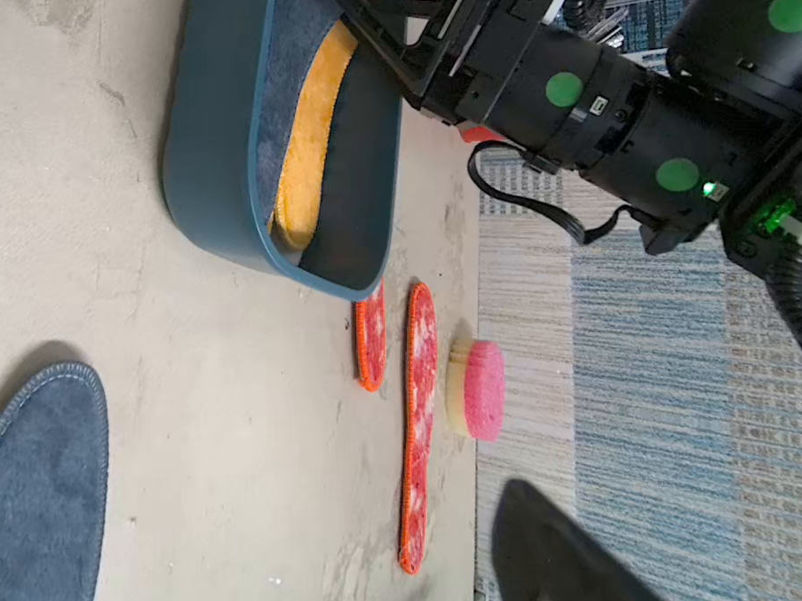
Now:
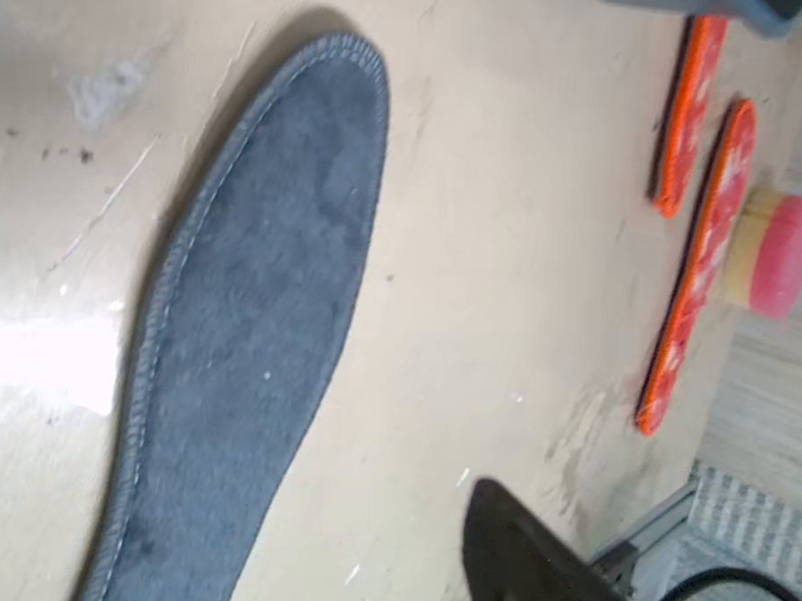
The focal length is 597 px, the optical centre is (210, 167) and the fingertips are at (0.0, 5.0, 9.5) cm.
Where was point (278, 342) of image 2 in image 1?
out of view
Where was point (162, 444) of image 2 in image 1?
out of view
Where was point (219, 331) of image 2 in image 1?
out of view
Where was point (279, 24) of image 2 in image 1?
[10, 366]
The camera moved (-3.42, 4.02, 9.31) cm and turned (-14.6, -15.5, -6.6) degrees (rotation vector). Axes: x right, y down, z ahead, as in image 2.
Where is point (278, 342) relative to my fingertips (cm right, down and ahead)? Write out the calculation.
Same point in image 1: out of view, so can't triangulate
Depth by eye ≈ 18.1 cm
Right of the camera ≈ 2.1 cm
Down from the camera ≈ 5.0 cm
From the fingertips = (right, down, depth) − fingertips = (2.1, 5.0, 18.1) − (0.0, 5.0, 9.5) = (2.1, 0.0, 8.6) cm
If I closed now, would that point be between the fingertips? no
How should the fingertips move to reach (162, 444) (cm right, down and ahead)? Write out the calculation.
Same point in image 1: out of view, so can't triangulate
Depth by eye ≈ 16.2 cm
Right of the camera ≈ -1.3 cm
Down from the camera ≈ 7.1 cm
From the fingertips = (right, down, depth) − fingertips = (-1.3, 7.1, 16.2) − (0.0, 5.0, 9.5) = (-1.3, 2.1, 6.7) cm
If I closed now, would that point be between the fingertips? no
